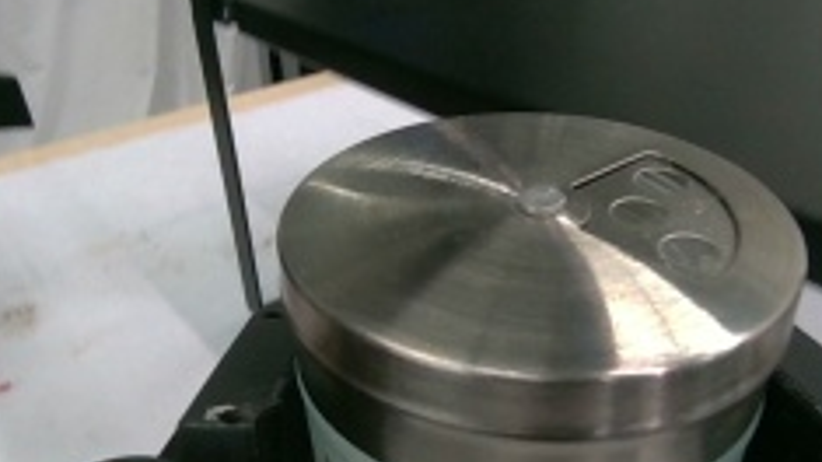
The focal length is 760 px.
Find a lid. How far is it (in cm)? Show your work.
Pixel: (547, 264)
Edges: (288, 311), (792, 311)
Apparent span = 792 - 288 = 504 px
Physical span ≈ 4.3 cm
Depth = focal length * physical span / apparent span = 760 * 4.3 / 504 = 6.5 cm
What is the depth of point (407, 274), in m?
0.065
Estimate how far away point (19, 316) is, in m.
0.365
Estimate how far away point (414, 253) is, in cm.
6.7
